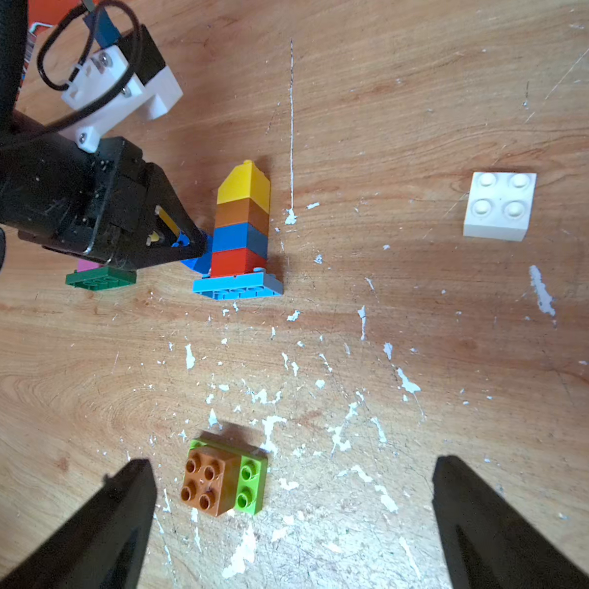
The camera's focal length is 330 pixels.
Is the fingertip distance to the lime plate near [252, 479] shorter than 10 cm?
no
Tell me the end-effector-frame translation to the brown brick near [205, 479]. I need it in centimeters. A rough figure will do. Digits only. Use signs: + is right and down and forward.
-6, 11, 8
Up or down in my own frame, to aim at the white brick near [500, 204]?
up
